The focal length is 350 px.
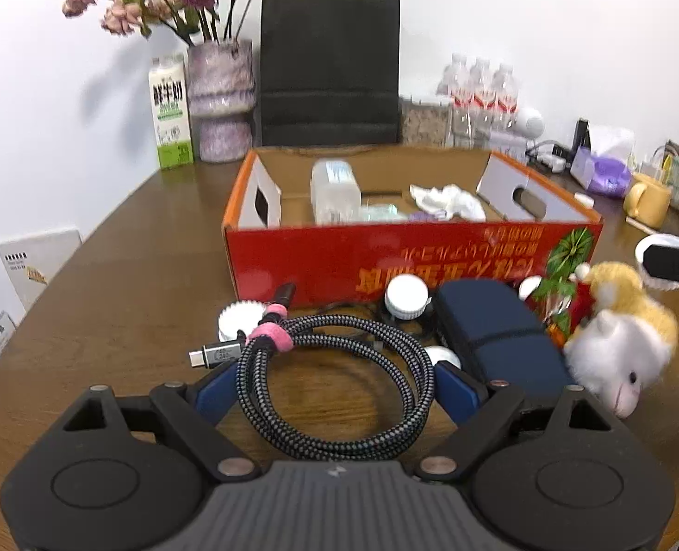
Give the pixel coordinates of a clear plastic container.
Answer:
(334, 193)

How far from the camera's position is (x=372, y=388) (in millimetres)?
202

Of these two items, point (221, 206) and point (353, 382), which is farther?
point (221, 206)

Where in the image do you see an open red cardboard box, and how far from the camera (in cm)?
(322, 262), 23.4 cm

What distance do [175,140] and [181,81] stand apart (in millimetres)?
121

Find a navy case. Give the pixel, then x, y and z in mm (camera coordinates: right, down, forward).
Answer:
(494, 336), at (96, 37, 197)

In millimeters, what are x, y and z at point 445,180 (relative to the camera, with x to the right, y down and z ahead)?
(148, -133, 455)

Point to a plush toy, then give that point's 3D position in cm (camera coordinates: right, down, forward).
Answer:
[619,341], at (16.0, 3.7, 14.7)

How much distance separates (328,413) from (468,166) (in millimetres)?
395

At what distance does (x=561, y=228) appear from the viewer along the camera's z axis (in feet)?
0.805

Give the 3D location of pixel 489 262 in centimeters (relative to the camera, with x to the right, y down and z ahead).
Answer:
(11.9, -1.1, 25.6)

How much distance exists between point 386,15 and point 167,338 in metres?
0.616

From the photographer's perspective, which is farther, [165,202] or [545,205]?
[165,202]

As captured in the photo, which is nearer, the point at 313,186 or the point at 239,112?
the point at 313,186

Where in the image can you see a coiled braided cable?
[336, 387]

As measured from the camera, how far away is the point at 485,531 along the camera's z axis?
0.040m

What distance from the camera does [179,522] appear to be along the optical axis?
0.133ft

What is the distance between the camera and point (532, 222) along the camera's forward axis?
0.782ft

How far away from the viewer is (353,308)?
10.27 inches

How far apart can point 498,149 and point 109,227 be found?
0.716 m

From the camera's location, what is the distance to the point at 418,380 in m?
0.140

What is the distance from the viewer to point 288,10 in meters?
0.483
